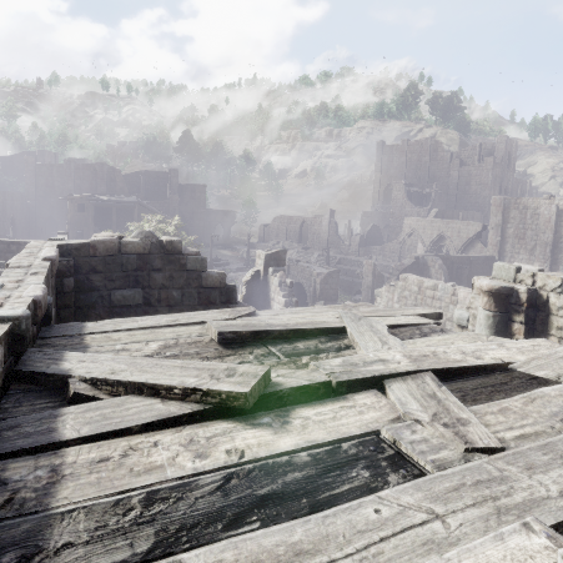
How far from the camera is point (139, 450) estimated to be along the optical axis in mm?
2942

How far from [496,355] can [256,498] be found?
12.4ft

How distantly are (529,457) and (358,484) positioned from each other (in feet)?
4.12

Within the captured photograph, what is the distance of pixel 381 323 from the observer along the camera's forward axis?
6073 mm

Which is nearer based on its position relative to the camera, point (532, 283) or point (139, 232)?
point (532, 283)

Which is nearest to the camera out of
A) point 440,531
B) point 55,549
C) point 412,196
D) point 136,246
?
point 55,549

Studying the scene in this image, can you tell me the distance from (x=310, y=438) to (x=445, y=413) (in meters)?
1.19

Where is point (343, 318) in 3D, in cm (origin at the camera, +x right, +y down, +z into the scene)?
(95, 55, 635)

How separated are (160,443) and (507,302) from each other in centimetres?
797

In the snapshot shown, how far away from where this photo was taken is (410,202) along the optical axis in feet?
201

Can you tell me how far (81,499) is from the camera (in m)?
2.47

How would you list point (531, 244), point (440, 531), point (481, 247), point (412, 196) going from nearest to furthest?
point (440, 531)
point (531, 244)
point (481, 247)
point (412, 196)

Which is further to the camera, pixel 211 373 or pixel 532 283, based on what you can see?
pixel 532 283

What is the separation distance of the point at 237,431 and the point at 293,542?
3.64 feet

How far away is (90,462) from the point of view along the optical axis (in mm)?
2785

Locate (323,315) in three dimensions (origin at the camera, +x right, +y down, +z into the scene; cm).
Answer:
(71, 54, 696)

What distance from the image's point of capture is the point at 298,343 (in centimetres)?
553

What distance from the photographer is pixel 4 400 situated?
365cm

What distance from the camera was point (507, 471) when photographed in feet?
9.39

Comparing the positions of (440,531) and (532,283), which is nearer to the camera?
(440,531)

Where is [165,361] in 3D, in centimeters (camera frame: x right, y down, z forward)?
(-118, 79, 410)

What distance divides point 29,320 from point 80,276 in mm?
5452

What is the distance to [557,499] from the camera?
2614 millimetres
